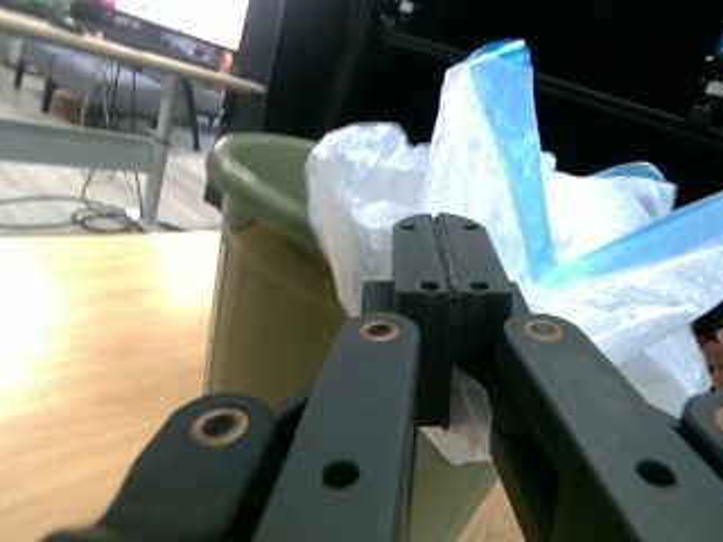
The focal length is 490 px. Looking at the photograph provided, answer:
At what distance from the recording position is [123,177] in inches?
103.86

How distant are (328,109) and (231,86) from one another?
1.078 feet

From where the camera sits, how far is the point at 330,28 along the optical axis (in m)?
1.62

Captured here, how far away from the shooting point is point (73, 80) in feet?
9.47

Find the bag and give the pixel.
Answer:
[556, 226]

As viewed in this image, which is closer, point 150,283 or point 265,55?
point 150,283

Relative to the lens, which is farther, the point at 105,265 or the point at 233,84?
the point at 233,84

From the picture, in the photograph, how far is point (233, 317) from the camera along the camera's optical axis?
21.2cm

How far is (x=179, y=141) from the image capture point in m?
3.83

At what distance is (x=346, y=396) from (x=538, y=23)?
1.56 m

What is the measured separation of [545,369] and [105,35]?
1.79 meters

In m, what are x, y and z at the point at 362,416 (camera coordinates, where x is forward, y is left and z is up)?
(0.061, 0.000, -0.018)

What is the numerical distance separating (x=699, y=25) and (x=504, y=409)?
142.5 centimetres

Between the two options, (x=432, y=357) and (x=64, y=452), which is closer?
(x=432, y=357)

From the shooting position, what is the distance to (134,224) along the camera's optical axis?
6.977 feet

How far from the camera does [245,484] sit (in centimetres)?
5.6

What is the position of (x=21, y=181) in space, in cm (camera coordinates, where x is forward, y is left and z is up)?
(220.7, 144.8, 38.3)

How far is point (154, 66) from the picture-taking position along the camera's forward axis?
58.63 inches

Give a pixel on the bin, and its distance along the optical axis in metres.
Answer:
(265, 281), 0.191 metres
